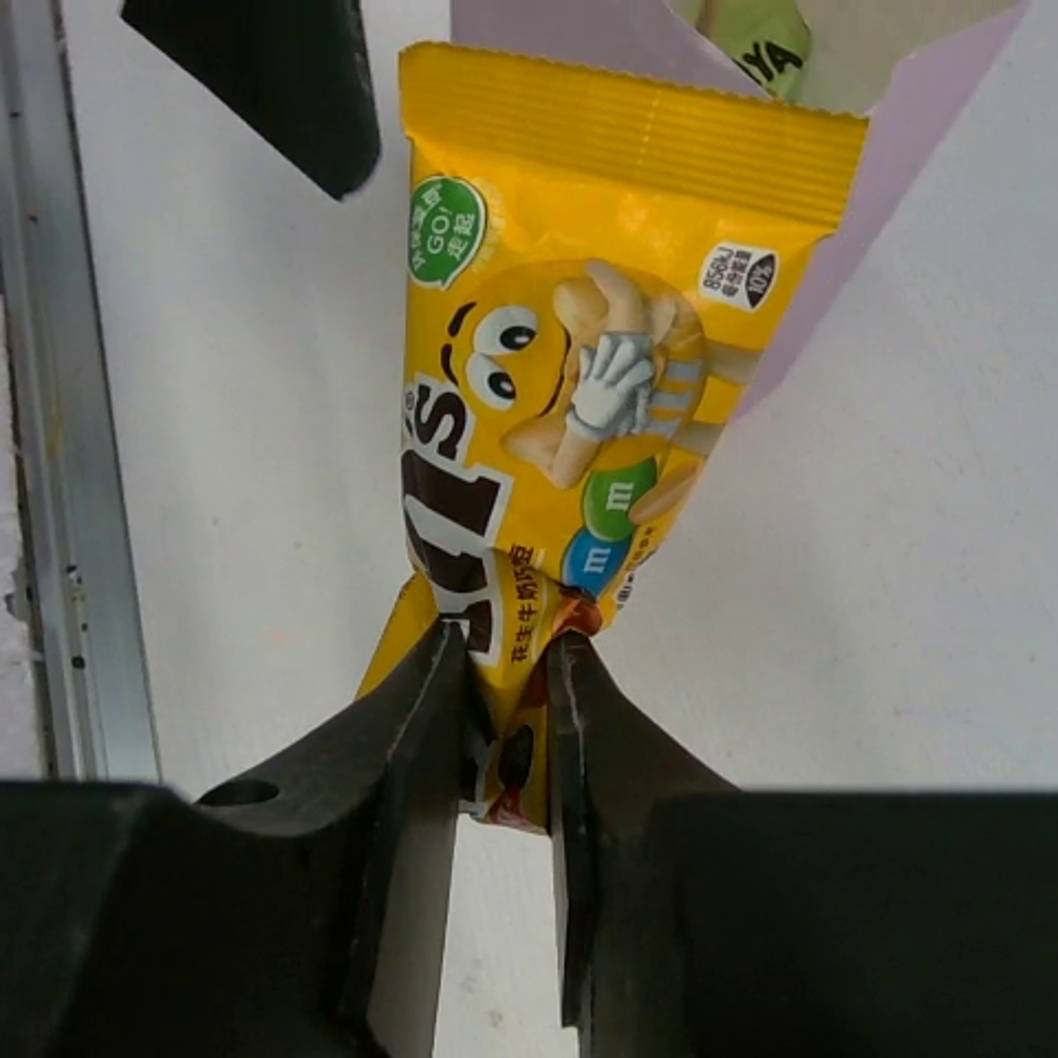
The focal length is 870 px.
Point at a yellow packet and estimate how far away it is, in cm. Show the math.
Location: (618, 230)
Edge pixels: (499, 820), (636, 78)
Apparent size = √((636 − 499)² + (820 − 78)²) = 755 px
Physical size ≈ 10.6 cm
Distance = focal length × physical size ÷ apparent size = 870 × 10.6 ÷ 755 = 12.2 cm
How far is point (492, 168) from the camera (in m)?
0.12
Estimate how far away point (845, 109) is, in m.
0.28
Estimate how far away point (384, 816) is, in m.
0.07
